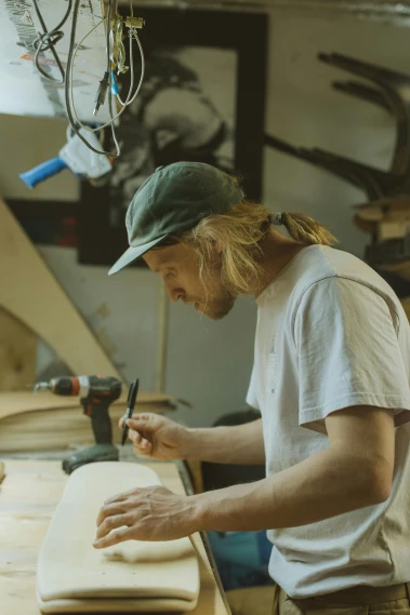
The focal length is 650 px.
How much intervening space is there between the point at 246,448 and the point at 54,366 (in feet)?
4.71

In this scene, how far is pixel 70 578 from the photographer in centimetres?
105

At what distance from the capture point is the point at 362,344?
1124 mm

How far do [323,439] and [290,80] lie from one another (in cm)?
224

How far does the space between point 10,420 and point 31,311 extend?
66 cm

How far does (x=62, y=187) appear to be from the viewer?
2.95 metres

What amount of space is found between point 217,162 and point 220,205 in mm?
1704

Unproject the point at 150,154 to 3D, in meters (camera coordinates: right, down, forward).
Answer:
(-0.25, -0.72, 2.97)

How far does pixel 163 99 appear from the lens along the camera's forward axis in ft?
9.76

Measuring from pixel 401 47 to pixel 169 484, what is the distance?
7.87 feet

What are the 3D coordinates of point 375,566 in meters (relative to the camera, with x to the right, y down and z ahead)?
(0.32, 0.49, 1.24)

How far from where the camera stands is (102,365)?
288 centimetres

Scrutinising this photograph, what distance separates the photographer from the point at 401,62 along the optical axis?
3118 millimetres

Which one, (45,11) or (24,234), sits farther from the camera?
(24,234)

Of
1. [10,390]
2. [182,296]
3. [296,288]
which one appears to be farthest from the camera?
[10,390]

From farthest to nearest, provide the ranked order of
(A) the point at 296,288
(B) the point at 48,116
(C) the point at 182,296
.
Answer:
1. (B) the point at 48,116
2. (C) the point at 182,296
3. (A) the point at 296,288

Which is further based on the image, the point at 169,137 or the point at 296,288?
the point at 169,137

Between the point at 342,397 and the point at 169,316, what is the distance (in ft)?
6.39

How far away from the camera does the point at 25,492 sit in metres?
1.79

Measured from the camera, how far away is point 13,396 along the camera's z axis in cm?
264

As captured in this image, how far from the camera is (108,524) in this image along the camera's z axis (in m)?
1.14

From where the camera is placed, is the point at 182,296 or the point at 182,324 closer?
the point at 182,296

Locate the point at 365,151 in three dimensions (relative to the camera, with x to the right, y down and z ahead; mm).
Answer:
(771, -751, 3097)
